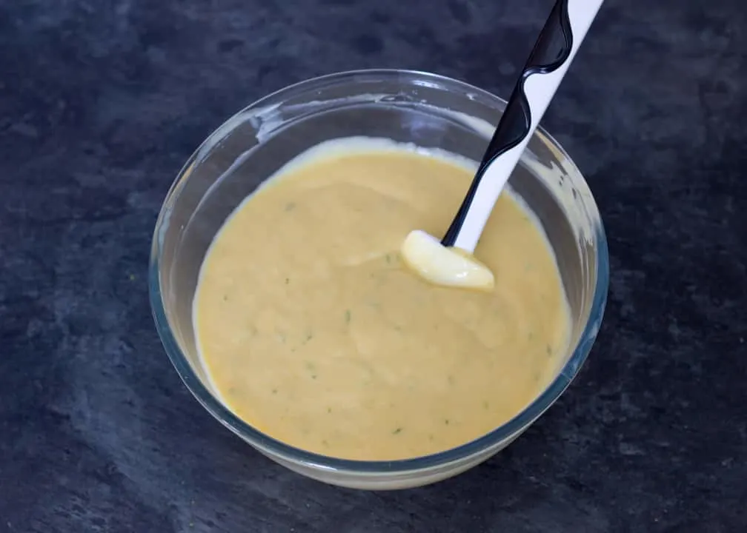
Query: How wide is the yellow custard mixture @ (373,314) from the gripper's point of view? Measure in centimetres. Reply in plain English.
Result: For the yellow custard mixture @ (373,314), the width is 16.8 centimetres.
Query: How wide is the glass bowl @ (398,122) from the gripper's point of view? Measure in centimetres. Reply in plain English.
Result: For the glass bowl @ (398,122), the width is 21.4 centimetres.
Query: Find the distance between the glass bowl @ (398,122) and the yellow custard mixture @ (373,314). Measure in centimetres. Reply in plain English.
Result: Between the glass bowl @ (398,122) and the yellow custard mixture @ (373,314), the distance is 12.5 centimetres.
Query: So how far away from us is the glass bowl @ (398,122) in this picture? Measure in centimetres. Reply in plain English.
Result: In this image, the depth of the glass bowl @ (398,122) is roughly 68.1 centimetres.
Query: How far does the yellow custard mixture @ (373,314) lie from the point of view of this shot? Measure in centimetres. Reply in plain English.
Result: From the viewpoint of this photo, the yellow custard mixture @ (373,314) is 60.1 centimetres away.
